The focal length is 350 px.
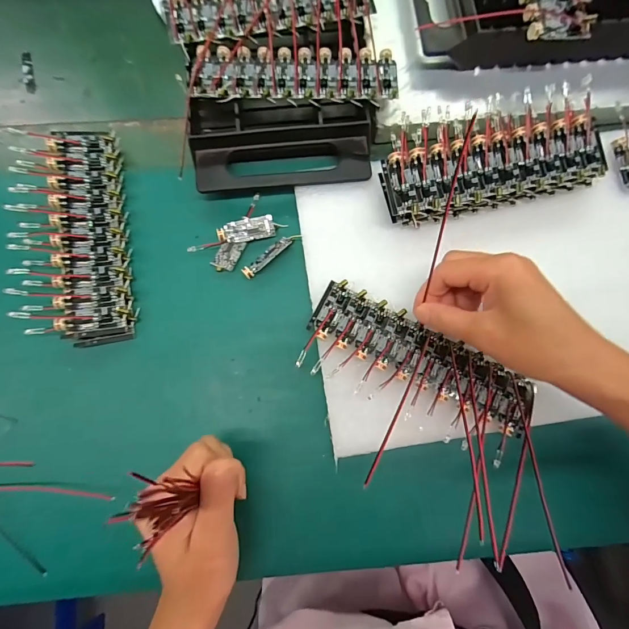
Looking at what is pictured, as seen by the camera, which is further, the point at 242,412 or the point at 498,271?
the point at 242,412

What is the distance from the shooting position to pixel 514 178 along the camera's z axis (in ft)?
0.827

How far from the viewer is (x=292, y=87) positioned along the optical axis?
260 millimetres

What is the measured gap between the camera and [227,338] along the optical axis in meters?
0.260

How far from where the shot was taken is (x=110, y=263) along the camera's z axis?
0.257m

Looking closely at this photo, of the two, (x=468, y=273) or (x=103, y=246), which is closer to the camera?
(x=468, y=273)

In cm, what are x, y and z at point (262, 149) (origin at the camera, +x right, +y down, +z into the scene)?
(-4.1, -13.0, 27.3)

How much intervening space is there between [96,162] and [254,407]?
0.228 meters

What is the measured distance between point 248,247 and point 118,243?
0.324ft

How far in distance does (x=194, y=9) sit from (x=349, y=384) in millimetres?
316

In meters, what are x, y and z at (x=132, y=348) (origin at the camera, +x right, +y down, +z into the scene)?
(-0.135, 0.026, 0.257)

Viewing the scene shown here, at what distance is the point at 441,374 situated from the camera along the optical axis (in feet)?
0.801

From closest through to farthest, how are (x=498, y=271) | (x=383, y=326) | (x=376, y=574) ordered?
(x=498, y=271) < (x=383, y=326) < (x=376, y=574)

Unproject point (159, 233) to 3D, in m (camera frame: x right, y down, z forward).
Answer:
(-0.122, -0.064, 0.272)

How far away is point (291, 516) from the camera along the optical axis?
23.7cm

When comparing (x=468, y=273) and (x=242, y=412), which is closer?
(x=468, y=273)

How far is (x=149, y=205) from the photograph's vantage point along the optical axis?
10.87 inches

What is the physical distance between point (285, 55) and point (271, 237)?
0.141 m

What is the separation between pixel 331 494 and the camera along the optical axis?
9.47 inches

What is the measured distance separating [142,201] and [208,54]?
0.125m

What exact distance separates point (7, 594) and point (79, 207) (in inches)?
10.28

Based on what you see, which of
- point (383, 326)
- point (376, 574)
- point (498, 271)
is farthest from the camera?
point (376, 574)

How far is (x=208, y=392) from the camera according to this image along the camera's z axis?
0.255 metres
